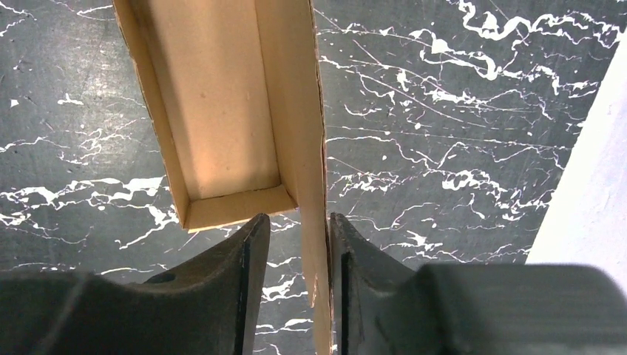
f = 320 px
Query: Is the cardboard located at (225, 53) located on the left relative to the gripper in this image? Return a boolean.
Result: true
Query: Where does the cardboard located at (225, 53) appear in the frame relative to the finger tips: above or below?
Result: above
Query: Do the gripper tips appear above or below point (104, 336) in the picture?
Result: above
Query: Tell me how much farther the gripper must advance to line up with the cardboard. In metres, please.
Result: roughly 0.166 m
